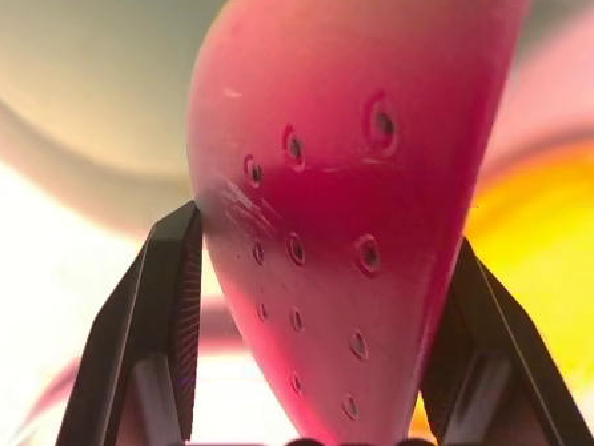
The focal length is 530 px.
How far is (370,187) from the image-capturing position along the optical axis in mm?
78

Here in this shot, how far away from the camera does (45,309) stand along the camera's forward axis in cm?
21.6

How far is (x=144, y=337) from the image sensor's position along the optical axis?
8.2 cm

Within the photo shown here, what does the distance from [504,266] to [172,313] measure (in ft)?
0.631

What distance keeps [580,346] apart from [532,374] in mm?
230

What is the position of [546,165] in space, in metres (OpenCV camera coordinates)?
(0.110, -0.026, 0.238)

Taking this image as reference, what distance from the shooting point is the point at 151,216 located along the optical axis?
0.209 meters

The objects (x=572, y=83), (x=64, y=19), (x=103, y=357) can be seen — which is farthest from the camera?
(x=572, y=83)

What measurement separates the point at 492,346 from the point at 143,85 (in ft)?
0.474

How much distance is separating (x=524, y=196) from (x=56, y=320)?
0.210 metres

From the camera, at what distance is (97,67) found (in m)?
0.173

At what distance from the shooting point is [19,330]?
218 millimetres

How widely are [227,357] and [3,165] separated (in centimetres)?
12.7

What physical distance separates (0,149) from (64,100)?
0.030m

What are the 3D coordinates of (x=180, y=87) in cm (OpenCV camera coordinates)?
(-4.2, -4.9, 18.4)

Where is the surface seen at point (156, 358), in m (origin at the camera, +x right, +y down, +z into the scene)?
(-0.021, 0.021, 0.080)

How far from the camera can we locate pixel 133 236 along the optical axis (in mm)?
211

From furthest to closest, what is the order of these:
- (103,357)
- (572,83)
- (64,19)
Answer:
1. (572,83)
2. (64,19)
3. (103,357)

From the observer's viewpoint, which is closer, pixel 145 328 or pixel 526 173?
pixel 145 328

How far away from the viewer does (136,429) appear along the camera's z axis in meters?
0.078

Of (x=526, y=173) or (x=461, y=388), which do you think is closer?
(x=461, y=388)

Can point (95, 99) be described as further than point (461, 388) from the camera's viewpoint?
Yes

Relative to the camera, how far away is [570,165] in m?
0.239
